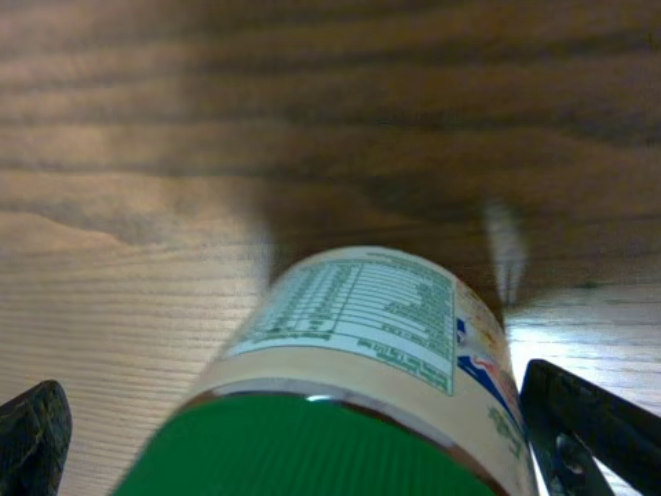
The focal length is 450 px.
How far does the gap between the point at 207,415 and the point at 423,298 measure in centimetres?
4.9

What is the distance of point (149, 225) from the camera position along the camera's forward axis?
0.131m

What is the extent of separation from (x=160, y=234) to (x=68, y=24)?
6.4 cm

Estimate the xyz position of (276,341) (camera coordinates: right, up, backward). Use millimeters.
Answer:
(-10, -16, -78)

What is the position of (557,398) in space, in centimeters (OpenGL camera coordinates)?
(4.1, -2.8, -8.6)

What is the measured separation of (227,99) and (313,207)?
0.035m

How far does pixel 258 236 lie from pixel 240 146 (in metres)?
0.025

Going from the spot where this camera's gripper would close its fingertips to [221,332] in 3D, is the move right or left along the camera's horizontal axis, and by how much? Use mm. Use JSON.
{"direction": "left", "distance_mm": 24}

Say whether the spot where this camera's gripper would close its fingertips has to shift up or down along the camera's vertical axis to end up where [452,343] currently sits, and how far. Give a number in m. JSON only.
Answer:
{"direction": "up", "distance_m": 0.017}

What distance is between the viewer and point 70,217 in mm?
138

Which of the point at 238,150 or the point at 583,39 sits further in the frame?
the point at 238,150

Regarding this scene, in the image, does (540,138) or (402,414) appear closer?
(402,414)

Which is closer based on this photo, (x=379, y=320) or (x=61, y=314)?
(x=379, y=320)

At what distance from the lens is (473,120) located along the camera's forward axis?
10.1 cm

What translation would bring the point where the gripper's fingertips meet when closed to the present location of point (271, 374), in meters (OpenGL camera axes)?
(0.001, 0.015, 0.026)

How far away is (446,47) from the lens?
0.320 feet

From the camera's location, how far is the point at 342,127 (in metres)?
0.108

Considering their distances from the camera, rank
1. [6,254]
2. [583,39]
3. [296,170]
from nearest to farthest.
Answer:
[583,39], [296,170], [6,254]

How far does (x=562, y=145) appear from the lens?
9.9 centimetres

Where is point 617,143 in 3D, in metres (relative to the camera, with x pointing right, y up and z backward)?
(0.058, 0.021, -0.097)

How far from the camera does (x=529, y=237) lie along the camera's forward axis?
107mm

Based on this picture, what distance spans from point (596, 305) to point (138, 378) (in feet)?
0.467

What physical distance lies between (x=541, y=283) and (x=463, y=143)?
38 millimetres

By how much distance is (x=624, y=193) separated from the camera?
100 mm

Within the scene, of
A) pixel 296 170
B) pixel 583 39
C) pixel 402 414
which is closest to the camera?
pixel 402 414

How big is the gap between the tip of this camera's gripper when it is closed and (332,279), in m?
0.030

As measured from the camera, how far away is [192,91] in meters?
0.114
